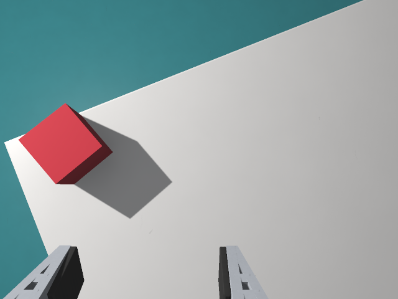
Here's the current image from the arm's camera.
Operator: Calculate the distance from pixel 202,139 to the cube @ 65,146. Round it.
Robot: 13 cm
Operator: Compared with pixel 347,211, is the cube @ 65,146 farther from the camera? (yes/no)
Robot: No
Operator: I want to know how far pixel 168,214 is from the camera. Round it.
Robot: 30 cm
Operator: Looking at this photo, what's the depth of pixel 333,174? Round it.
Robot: 32 cm
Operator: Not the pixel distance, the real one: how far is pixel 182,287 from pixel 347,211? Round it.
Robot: 18 cm
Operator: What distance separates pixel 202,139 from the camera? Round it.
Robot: 32 cm
